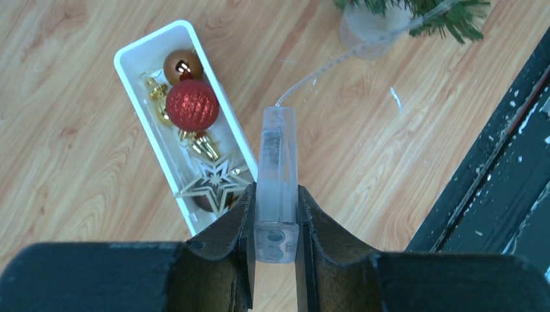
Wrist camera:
**Considering the location of the red ball seen at (191,101), what displacement along the camera's left/right, up/down and forward/back would the white tray seen at (140,58) need to reach it? (in centimeters) Count right and up and forward as positive. Format: JSON**
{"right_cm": 7.3, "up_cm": -5.9, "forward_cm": -3.8}

**Looking at the gripper camera image, is the red ball seen at (191,101) narrower than 2cm? Format: JSON**
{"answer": false}

**how far and which way, in camera directions (left/right, up/down, forward/back), is the red ball seen at (191,101) from the gold ball seen at (182,67)? (in centimeters) Count right and up and forward as positive. Format: JSON**
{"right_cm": 2.3, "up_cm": -4.7, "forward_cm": -3.8}

